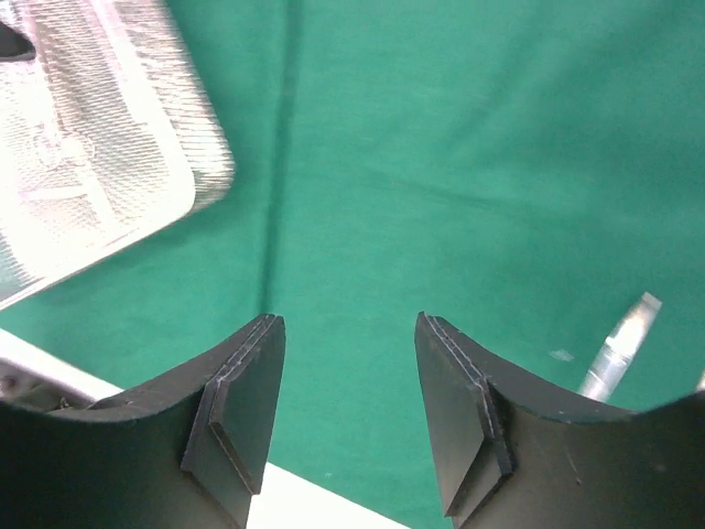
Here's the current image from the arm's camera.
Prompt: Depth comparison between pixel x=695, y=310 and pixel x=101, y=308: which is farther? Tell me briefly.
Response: Pixel x=101, y=308.

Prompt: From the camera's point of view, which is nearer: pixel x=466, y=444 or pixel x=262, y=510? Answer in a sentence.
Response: It's pixel x=466, y=444.

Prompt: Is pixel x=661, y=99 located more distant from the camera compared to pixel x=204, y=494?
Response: Yep

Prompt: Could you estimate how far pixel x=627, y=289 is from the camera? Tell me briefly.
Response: 0.267 m or so.

